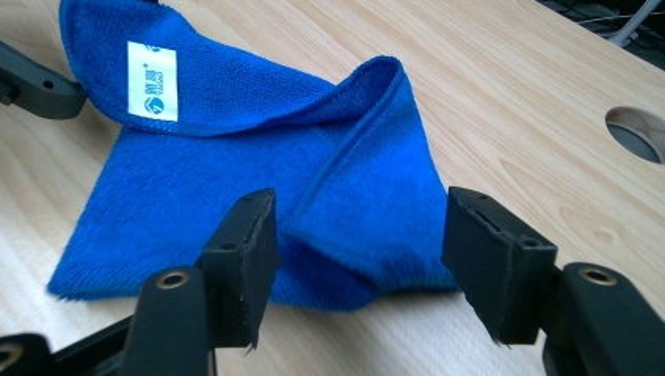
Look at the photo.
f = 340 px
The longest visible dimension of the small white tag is 1.4 inches.
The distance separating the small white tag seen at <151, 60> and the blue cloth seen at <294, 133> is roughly 3.0 inches.
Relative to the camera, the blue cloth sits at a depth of 7.0 inches.
